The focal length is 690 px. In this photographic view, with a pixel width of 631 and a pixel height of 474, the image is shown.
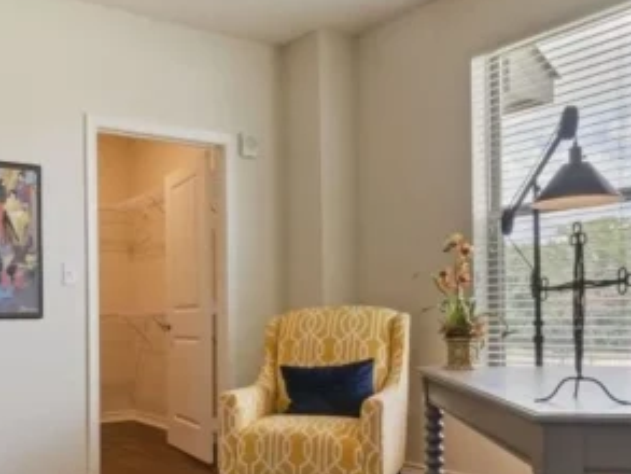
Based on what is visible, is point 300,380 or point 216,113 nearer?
point 300,380

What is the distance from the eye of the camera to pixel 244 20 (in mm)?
4160

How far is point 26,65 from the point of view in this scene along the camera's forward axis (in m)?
3.49

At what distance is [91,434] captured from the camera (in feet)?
11.5

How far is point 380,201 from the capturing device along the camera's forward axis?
4283 millimetres

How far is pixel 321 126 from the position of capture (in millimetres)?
4328

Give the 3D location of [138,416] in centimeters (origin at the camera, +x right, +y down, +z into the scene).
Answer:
(-155, 157, 574)

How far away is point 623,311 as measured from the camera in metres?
3.28

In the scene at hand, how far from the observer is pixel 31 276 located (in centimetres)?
338

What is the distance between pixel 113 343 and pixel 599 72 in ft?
13.9

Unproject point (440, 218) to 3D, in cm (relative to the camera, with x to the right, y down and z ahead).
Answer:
(65, -8, 397)

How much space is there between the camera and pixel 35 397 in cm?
335

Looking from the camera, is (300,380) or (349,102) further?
(349,102)

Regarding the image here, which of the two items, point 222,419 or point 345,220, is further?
point 345,220

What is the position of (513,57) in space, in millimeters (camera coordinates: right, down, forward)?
(960, -890, 3826)

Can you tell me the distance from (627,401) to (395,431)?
171cm

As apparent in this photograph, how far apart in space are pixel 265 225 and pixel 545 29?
184 cm

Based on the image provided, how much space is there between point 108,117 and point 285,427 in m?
1.95

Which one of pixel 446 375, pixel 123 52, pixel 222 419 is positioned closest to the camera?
pixel 446 375

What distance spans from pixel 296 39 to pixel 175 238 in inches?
61.2

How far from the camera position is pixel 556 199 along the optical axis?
2.30 metres

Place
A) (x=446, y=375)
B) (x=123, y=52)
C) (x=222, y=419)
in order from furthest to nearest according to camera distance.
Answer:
(x=123, y=52) → (x=222, y=419) → (x=446, y=375)

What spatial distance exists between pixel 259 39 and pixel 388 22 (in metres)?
0.79
